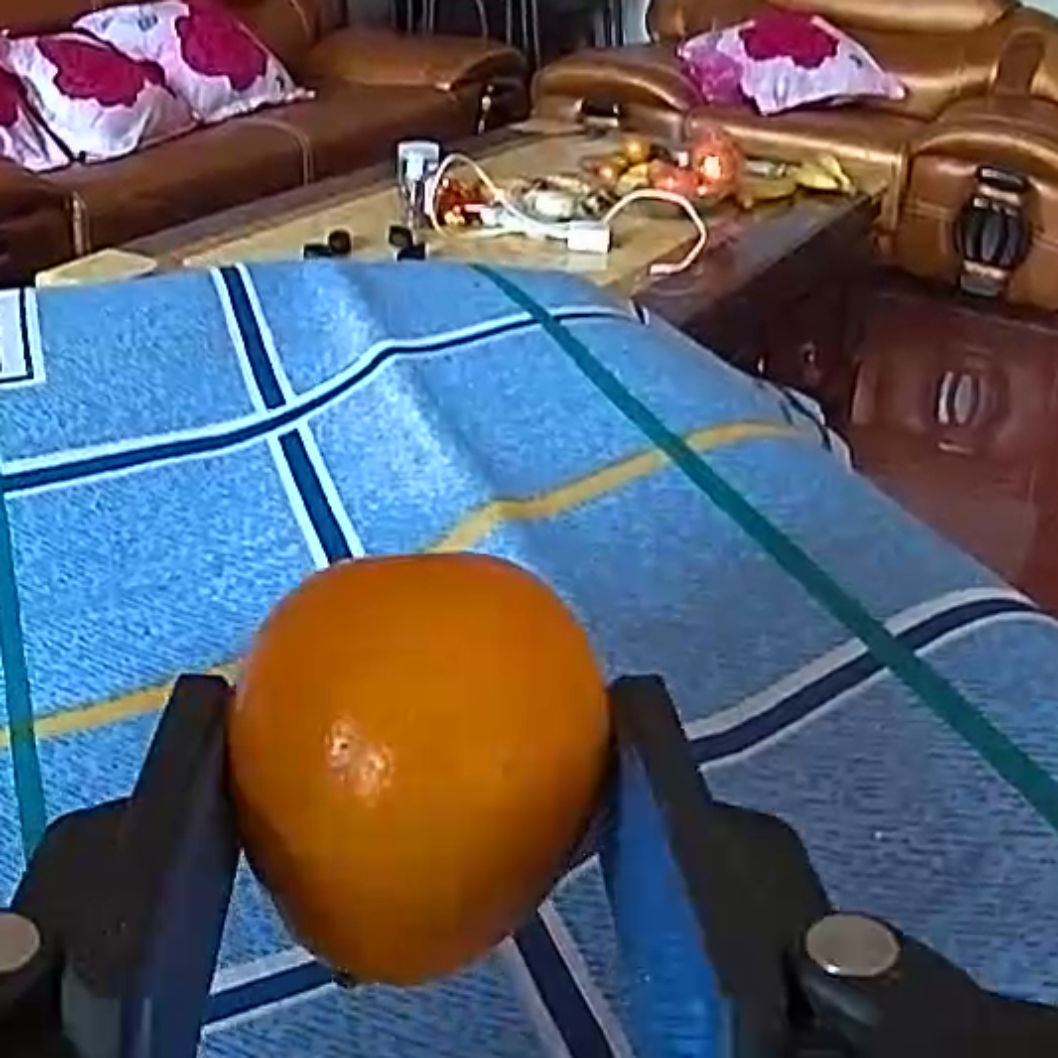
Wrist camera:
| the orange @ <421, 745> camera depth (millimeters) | 96 |
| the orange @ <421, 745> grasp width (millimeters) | 33 |
